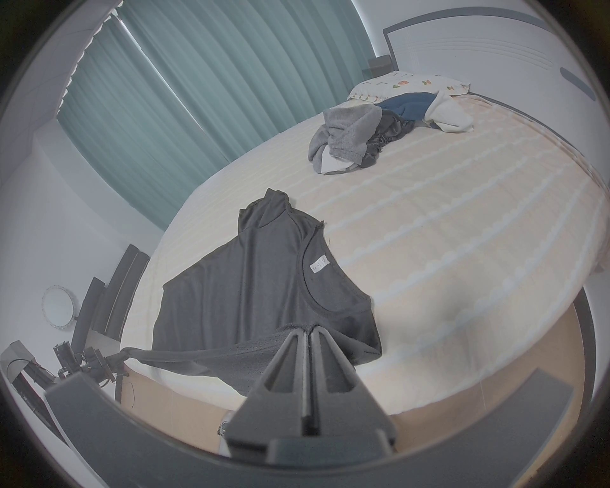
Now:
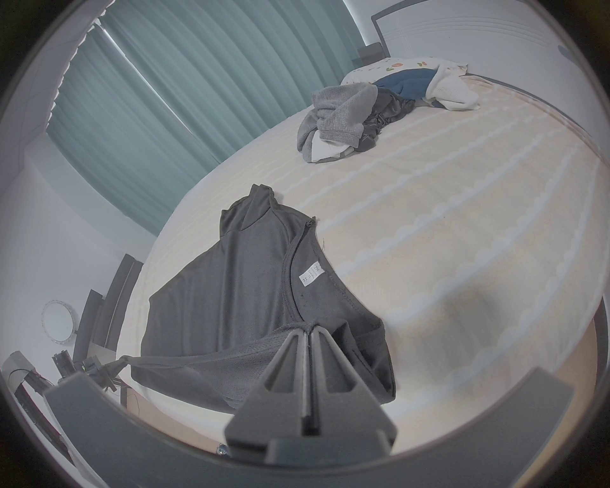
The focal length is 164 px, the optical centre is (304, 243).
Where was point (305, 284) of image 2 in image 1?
[314, 271]
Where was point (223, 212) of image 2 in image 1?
[241, 211]
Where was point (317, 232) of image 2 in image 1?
[324, 233]
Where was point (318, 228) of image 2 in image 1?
[325, 230]
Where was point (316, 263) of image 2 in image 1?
[323, 256]
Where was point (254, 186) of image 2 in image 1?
[269, 190]
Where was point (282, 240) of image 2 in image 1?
[296, 237]
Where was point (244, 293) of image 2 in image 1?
[263, 278]
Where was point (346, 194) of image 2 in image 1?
[349, 204]
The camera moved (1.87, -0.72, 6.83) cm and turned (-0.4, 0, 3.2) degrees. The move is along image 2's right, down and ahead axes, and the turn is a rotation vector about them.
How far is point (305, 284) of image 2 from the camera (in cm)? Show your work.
Match in image 1: (314, 271)
Lens distortion: small
With the camera's turn undone = (314, 271) rotated by (0.4, 0, -3.2) degrees = (316, 269)
Shift in y = 269 − 284 = -15 px
Pixels from centre = 269 − 243 = 26 px
Depth = (focal length × move down − pixels from centre × move ahead) / shift = (164 × (-0.72) − 26 × 6.83) / (-15) = (-118.08 − 177.58) / (-15) = -295.66 / (-15) = 19.7 cm
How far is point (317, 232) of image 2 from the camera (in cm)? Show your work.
Match in image 1: (324, 233)
Lens distortion: small
With the camera's turn undone = (324, 233) rotated by (0.4, 0, -3.2) degrees = (323, 231)
Shift in x = 323 − 317 = 6 px, too small to triangulate
Depth ≈ 24.6 cm
